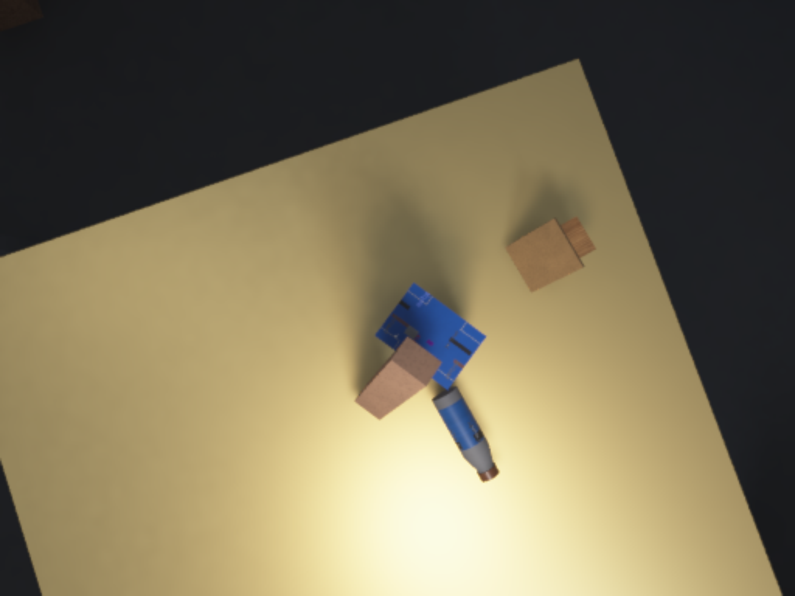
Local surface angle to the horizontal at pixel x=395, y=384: 65 deg
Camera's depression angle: 87 deg
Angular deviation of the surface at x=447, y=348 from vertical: 90 deg
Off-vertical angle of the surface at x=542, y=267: 44 deg
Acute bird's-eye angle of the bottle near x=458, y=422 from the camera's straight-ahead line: 30 deg
